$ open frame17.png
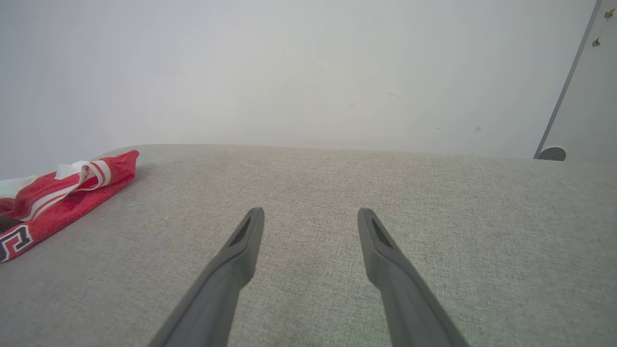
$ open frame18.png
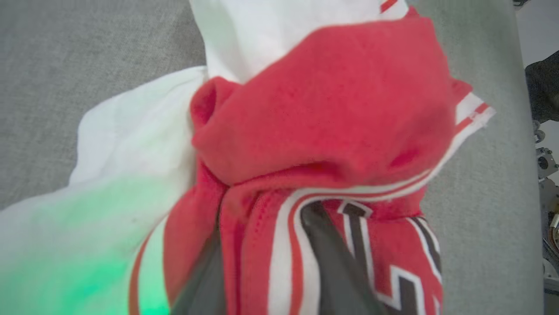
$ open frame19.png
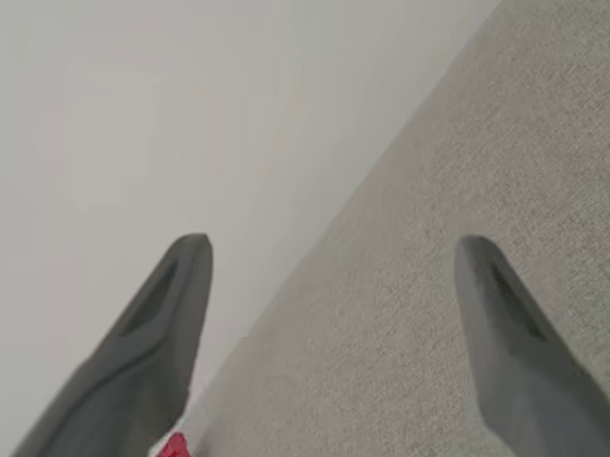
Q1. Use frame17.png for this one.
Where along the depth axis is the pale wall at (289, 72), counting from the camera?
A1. 0.467 m

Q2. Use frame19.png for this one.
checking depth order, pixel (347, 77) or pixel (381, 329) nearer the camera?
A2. Pixel (381, 329)

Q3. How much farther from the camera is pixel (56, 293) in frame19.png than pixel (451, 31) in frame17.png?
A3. 0.413 m

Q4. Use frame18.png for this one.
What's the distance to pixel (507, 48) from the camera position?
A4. 0.149 m

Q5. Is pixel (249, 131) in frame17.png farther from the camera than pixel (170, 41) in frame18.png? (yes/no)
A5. Yes

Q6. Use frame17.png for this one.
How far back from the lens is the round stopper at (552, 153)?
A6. 0.431 m

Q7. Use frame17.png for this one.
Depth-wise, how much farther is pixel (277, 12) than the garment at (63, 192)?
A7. 0.138 m

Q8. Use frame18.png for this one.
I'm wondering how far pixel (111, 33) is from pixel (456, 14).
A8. 0.227 m

